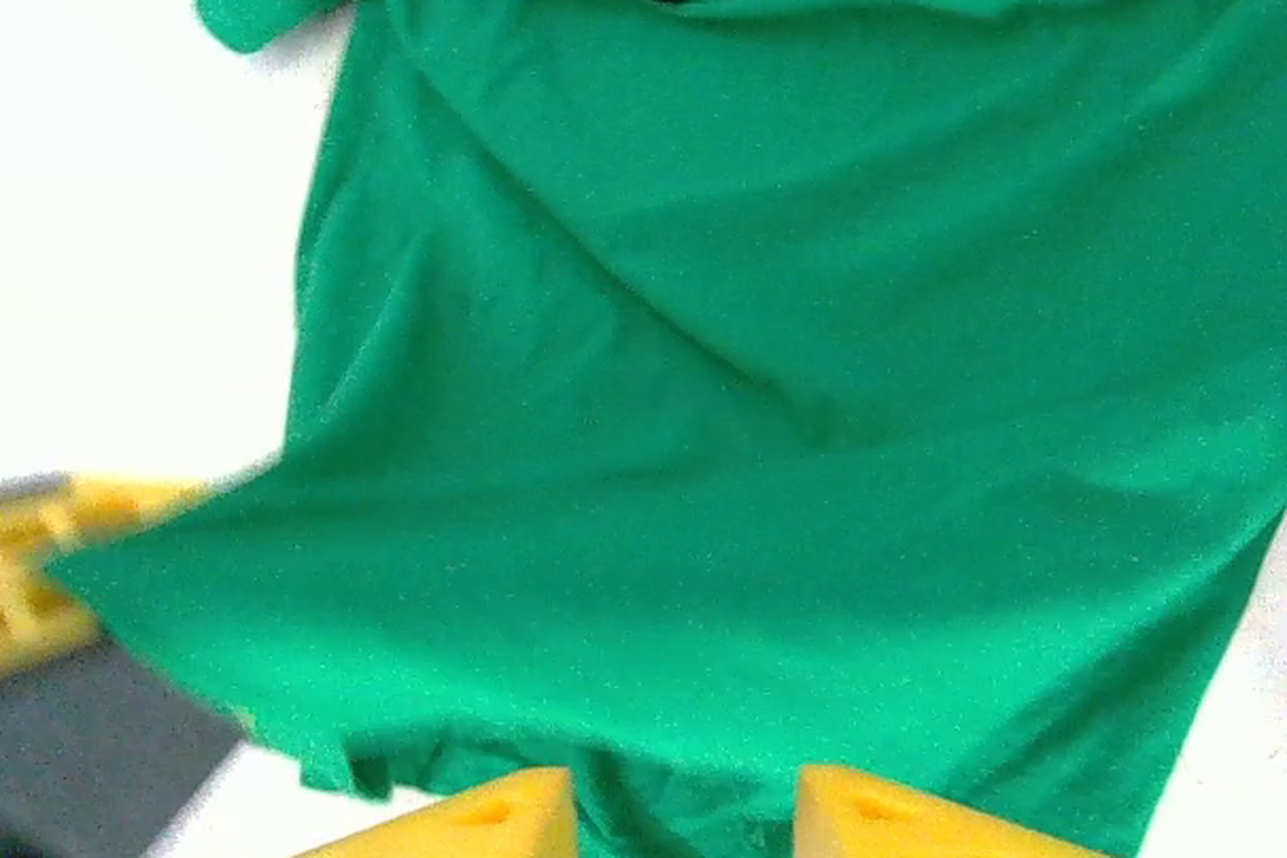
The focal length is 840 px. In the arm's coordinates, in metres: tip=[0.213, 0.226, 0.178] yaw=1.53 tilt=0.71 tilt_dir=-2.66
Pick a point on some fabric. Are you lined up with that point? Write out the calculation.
Fabric: at (814, 370)
Where the gripper would land, going straight down: (895, 692)
Error right in the image ≈ -0.021 m
Error up in the image ≈ 0.095 m
Image right, in the arm's axes = (cos(yaw), sin(yaw)) = (cos(1.53), sin(1.53)) = (0.041, 0.999)
Image up, in the arm's axes = (-sin(yaw), cos(yaw)) = (-0.999, 0.041)
Move = error right · image right + error up · image up = -0.021 · (0.041, 0.999) + 0.095 · (-0.999, 0.041) = (-0.096, -0.017) m
Goal = tip + move = (0.213, 0.226) + (-0.096, -0.017) = (0.117, 0.209) m
Length of the move = √((-0.096)² + (-0.017)²) = 0.097 m
Lined up (within 0.02 m)? 0.097 ≥ 0.02, so no
